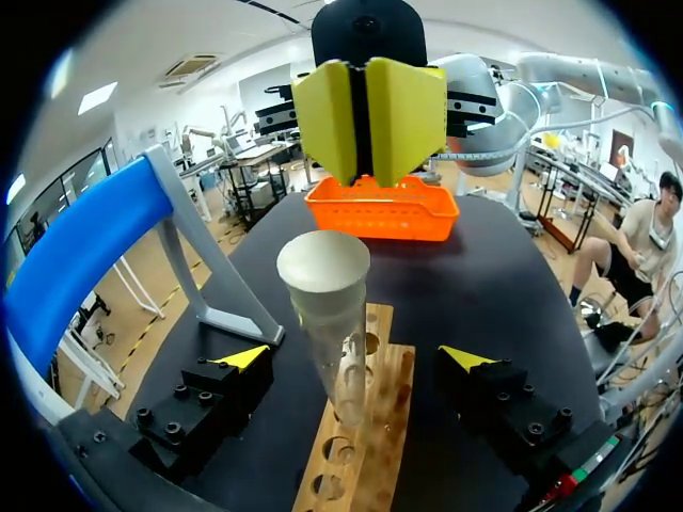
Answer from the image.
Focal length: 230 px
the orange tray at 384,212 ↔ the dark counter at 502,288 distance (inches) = 9.7
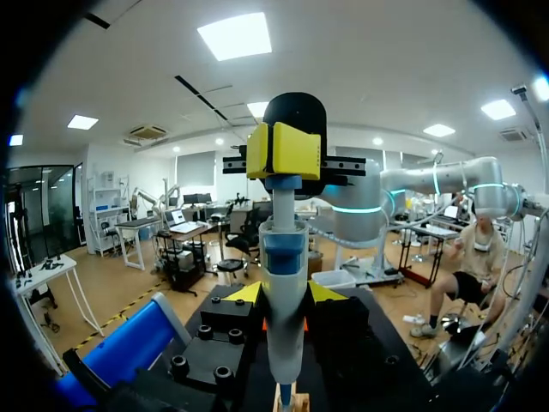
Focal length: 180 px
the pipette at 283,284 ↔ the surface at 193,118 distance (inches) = 144.6
